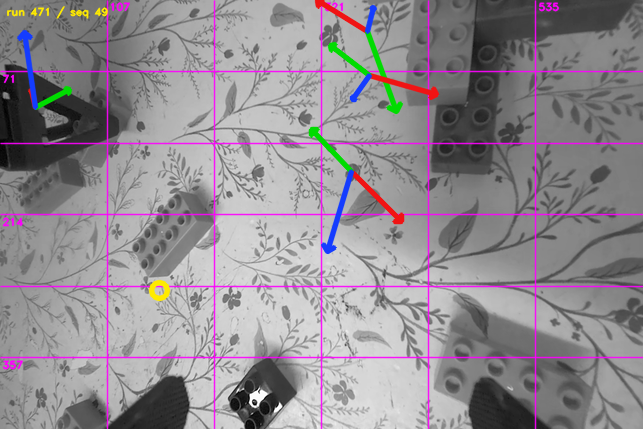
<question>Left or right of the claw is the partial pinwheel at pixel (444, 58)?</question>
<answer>From what I can see, right.</answer>
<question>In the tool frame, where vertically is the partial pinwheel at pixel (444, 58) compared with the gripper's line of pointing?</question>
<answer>Roughly 3.6 inches up.</answer>
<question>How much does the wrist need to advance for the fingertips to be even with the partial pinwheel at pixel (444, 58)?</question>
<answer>Around 4.4 inches forward.</answer>
